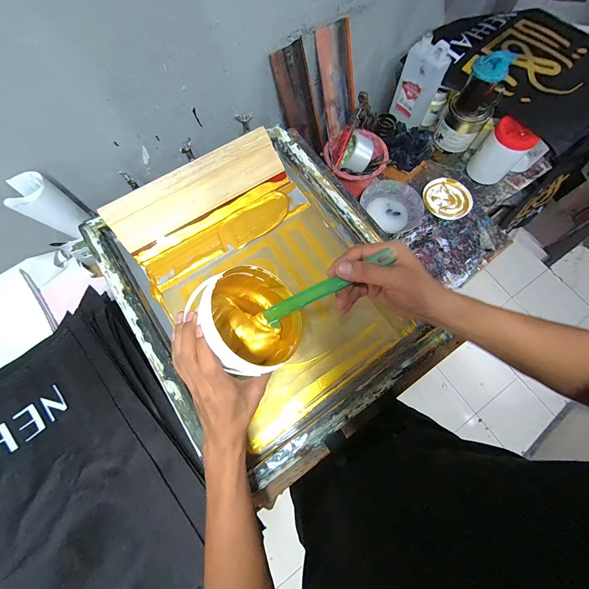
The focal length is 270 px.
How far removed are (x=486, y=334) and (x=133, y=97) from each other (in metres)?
0.712

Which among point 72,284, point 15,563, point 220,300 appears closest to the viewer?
point 220,300

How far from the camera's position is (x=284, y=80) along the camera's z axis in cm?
61.0

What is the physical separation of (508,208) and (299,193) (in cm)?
97.8

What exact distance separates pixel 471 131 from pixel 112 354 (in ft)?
3.285

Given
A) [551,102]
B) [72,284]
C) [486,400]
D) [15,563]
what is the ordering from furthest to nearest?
1. [486,400]
2. [551,102]
3. [72,284]
4. [15,563]

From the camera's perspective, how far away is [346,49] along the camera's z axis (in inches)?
25.35

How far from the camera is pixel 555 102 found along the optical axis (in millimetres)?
718

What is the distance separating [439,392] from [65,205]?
5.224ft

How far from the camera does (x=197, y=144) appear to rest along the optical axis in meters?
0.649

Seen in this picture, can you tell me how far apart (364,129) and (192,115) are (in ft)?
1.339

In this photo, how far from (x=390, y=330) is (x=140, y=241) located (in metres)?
0.494

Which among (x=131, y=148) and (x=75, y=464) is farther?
(x=131, y=148)

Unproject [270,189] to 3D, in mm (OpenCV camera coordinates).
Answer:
(-51, -224, 569)

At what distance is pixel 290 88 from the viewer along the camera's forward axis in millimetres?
624

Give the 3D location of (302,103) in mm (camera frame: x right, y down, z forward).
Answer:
(20, -469, 655)

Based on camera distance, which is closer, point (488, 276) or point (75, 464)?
point (75, 464)

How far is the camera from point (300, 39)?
0.593m

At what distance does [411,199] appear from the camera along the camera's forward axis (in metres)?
0.698

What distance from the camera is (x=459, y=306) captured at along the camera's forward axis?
0.301m

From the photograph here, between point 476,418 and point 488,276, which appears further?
point 488,276

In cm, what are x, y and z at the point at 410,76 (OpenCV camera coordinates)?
(30.9, -58.2, 71.5)

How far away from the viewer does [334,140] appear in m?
0.675
